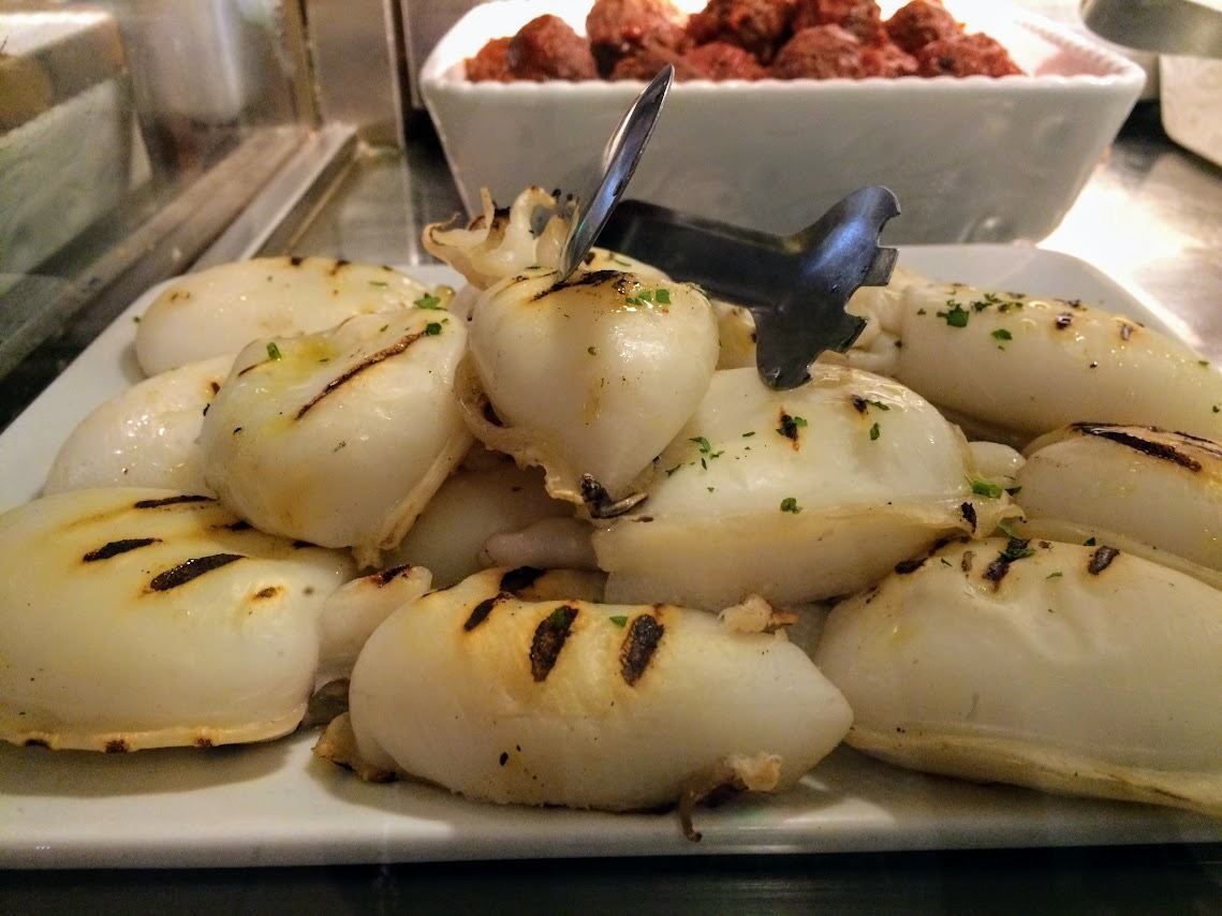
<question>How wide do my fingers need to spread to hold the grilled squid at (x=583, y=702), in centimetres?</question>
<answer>4 centimetres</answer>
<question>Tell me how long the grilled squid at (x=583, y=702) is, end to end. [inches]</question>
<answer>4 inches.</answer>
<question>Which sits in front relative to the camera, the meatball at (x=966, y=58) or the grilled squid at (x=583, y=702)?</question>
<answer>The grilled squid is in front.</answer>
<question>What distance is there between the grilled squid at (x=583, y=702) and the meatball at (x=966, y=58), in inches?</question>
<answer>That's roughly 14 inches.</answer>
